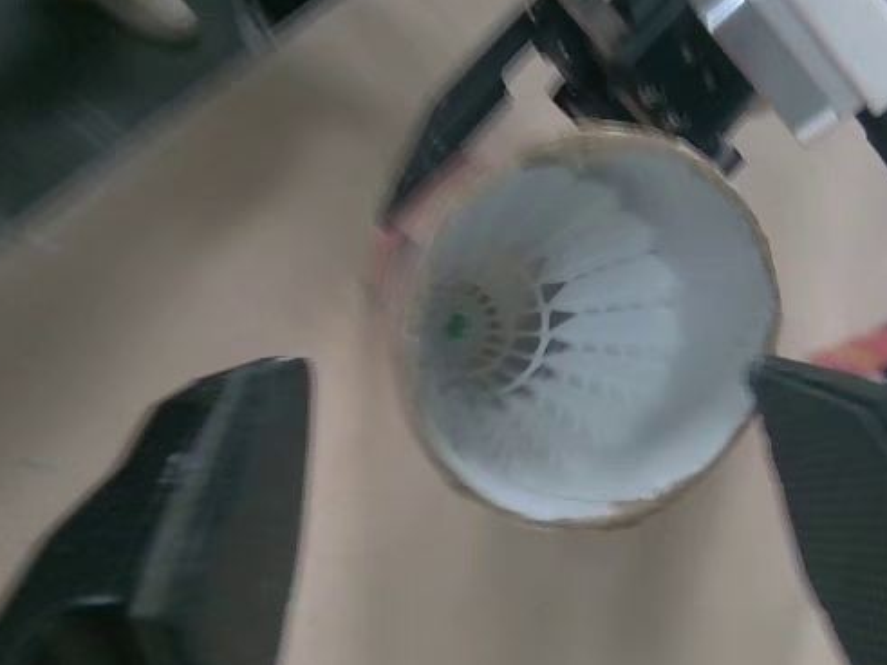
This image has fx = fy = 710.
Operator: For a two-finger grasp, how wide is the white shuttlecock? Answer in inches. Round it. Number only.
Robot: 3
